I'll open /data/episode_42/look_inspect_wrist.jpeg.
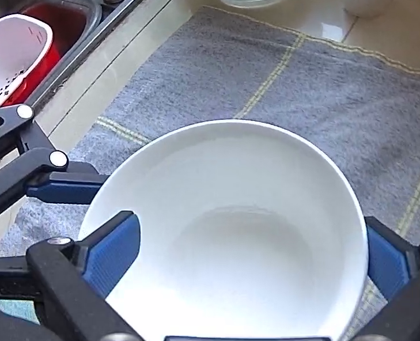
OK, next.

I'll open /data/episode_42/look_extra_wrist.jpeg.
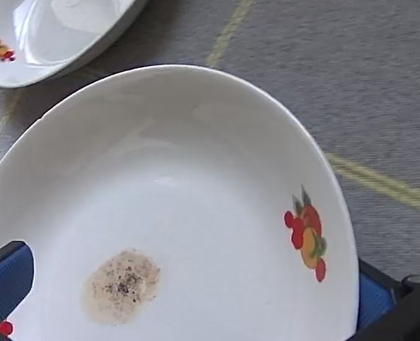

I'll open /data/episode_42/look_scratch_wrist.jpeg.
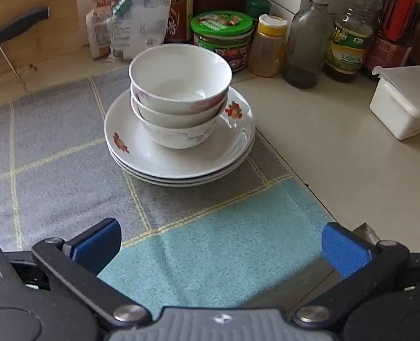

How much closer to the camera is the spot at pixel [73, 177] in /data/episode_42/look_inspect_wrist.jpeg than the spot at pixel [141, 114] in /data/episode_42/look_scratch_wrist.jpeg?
15.4 cm
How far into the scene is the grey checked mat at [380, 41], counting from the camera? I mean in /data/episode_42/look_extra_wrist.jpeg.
around 20.4 cm
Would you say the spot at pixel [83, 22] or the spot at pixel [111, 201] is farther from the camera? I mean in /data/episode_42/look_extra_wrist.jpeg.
the spot at pixel [83, 22]
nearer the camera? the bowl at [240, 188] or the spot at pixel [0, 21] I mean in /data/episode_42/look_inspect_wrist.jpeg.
the bowl at [240, 188]
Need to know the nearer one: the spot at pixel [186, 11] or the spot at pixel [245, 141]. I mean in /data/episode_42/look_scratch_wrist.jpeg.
the spot at pixel [245, 141]
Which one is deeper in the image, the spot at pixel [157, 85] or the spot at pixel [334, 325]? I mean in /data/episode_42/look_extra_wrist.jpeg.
the spot at pixel [157, 85]
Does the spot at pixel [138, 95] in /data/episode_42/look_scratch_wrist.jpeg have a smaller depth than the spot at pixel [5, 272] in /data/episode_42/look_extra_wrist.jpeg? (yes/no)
no
